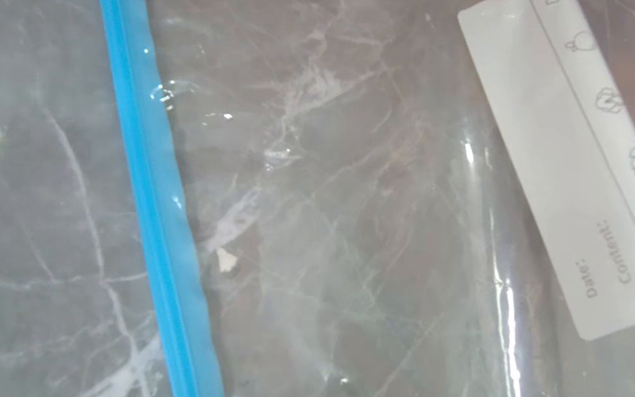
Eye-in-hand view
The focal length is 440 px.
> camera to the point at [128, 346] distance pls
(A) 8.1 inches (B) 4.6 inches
(B)
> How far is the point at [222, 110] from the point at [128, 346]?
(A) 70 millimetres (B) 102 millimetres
(A)
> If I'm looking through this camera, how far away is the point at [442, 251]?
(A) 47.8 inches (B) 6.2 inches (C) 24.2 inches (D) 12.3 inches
(B)
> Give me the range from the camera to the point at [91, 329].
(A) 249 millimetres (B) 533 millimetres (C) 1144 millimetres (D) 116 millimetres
(D)
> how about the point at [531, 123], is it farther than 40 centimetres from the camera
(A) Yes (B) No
(B)
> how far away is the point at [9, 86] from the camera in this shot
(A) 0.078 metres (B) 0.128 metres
(B)
